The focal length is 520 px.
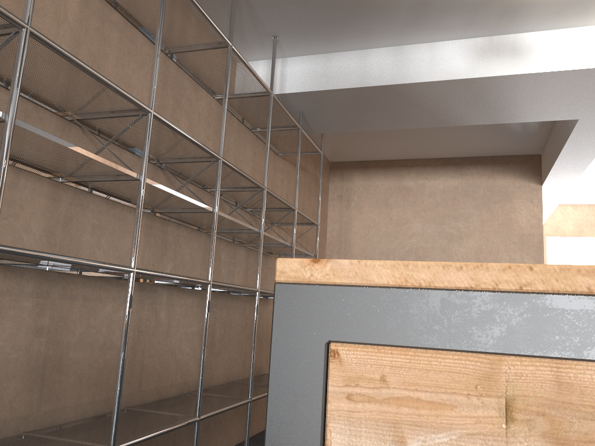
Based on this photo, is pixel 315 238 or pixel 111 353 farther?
pixel 315 238

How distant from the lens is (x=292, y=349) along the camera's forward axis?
1.60 ft

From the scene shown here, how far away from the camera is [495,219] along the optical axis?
5.12m

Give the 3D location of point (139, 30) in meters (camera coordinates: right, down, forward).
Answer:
(-0.74, -0.89, 2.39)

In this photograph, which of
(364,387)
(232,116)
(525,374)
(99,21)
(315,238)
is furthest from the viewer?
(315,238)

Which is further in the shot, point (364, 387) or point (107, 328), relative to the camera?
point (107, 328)

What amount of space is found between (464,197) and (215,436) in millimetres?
3428

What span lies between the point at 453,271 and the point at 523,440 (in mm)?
145

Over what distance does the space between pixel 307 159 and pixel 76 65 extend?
3528 mm

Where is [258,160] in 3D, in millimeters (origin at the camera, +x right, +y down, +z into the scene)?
(-287, -449, 3770)

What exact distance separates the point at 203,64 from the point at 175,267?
3.54 ft

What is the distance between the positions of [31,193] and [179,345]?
124cm

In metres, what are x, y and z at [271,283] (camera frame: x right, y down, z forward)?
(-0.20, 0.48, 4.03)

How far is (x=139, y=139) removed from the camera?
7.16 feet

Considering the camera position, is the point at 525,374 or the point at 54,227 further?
the point at 54,227

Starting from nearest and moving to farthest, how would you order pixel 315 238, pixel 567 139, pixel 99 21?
pixel 99 21 → pixel 567 139 → pixel 315 238

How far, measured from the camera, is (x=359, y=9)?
2.74 metres

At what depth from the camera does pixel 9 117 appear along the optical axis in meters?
1.27

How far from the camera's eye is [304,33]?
3.02m

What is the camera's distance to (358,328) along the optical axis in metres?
0.47

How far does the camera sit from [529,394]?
420 millimetres

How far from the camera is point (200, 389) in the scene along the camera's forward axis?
86.2 inches

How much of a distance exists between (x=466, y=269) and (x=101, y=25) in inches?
83.9
